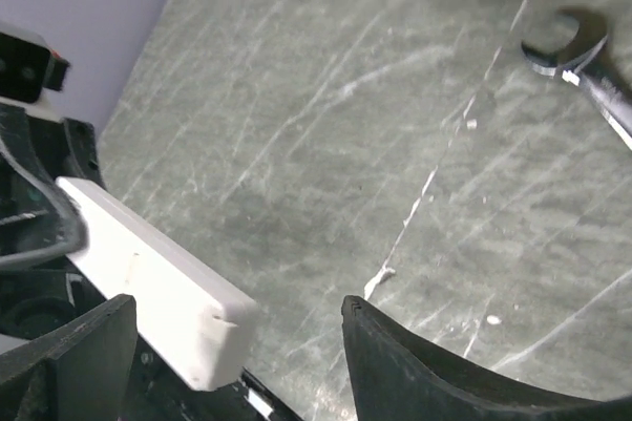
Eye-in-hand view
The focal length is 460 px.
Right now, the steel wrench is 28.9 cm from the gripper tips.
